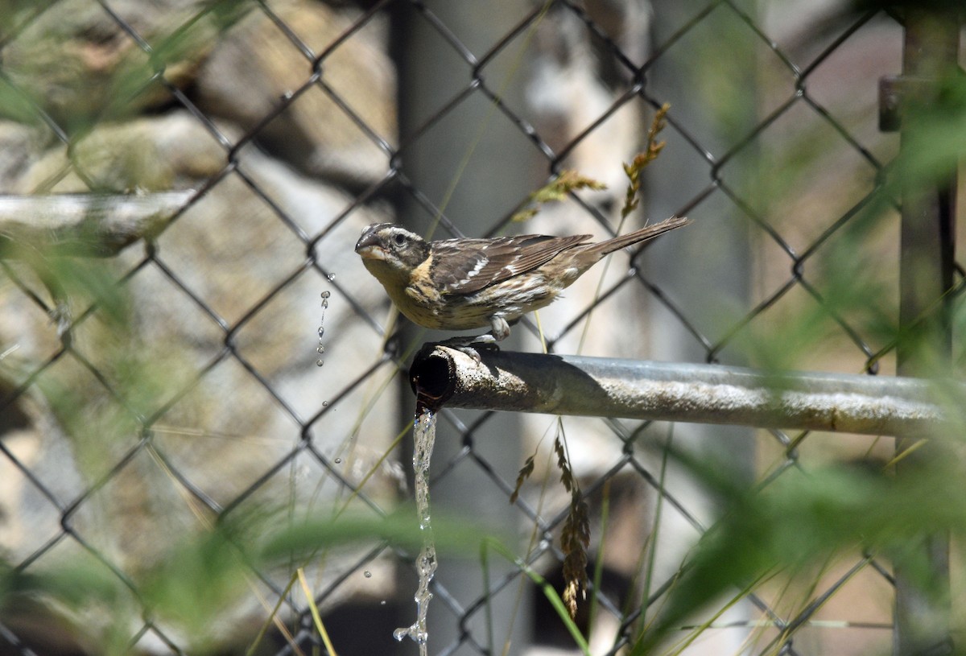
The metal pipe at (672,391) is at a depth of 27 inches.
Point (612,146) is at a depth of 42 inches.
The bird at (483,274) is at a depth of 33 inches.
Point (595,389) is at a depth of 26 inches.
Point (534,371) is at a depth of 25 inches.
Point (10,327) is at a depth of 34 inches.
